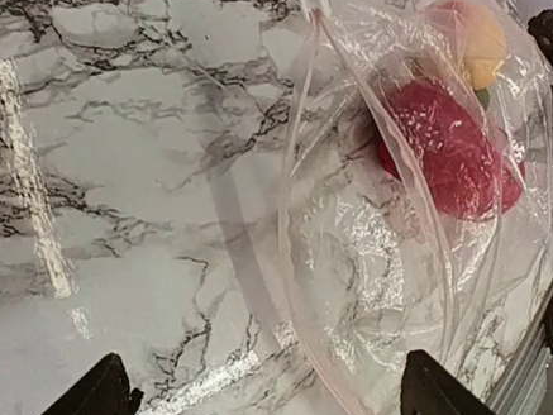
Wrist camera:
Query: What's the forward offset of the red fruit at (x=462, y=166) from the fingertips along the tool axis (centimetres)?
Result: around 15.3cm
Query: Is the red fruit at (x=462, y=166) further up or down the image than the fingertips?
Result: up
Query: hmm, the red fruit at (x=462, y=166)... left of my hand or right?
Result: right
